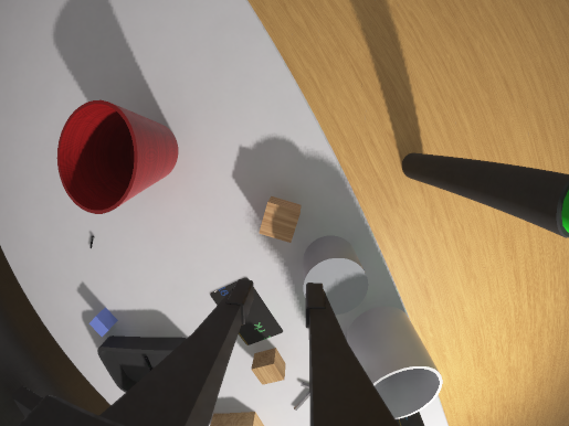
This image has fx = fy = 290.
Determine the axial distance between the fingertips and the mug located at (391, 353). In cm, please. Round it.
~8 centimeters
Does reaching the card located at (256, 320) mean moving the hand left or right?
Left
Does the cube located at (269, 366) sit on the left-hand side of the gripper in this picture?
Yes
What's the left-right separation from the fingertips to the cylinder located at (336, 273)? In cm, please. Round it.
Right: 4 centimeters
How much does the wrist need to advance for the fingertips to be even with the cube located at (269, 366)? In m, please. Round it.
~0.14 meters
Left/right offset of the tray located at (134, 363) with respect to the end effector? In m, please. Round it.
Left: 0.25 meters
